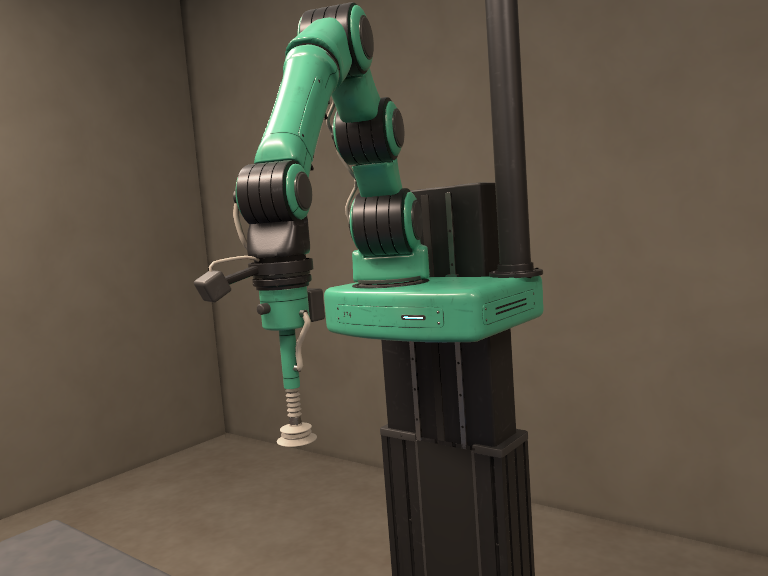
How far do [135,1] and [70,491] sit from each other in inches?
110.42

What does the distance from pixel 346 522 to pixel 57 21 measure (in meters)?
2.966

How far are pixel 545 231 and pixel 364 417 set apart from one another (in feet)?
4.789

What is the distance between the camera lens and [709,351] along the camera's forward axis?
7.680 ft

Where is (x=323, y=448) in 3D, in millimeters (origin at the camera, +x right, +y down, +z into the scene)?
(-353, 937, 3682)

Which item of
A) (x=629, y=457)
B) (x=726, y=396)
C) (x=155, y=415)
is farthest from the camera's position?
(x=155, y=415)

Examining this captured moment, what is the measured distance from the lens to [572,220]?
2.596 m

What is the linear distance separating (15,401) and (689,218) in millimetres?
3222

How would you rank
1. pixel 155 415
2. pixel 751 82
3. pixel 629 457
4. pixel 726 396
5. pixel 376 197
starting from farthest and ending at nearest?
pixel 155 415
pixel 629 457
pixel 726 396
pixel 751 82
pixel 376 197

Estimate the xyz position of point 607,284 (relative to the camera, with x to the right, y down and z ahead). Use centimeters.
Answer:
(90.1, -1.4, 254.1)

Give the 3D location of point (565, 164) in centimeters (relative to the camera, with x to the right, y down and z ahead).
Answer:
(74.4, -50.6, 258.3)

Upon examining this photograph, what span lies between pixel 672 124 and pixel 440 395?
66.41 inches

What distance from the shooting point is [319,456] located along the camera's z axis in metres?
3.669

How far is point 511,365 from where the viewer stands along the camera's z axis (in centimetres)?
117.7

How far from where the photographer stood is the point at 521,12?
102.95 inches

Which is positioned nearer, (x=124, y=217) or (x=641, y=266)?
(x=641, y=266)

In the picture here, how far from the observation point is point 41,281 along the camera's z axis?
328.6cm

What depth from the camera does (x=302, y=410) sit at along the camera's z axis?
375.1 centimetres

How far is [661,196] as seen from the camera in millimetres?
2374

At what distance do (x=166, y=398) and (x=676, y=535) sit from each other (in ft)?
9.383

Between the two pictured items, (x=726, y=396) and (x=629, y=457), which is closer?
(x=726, y=396)

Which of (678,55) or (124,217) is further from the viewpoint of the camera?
(124,217)

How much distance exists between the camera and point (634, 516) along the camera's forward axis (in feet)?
8.517
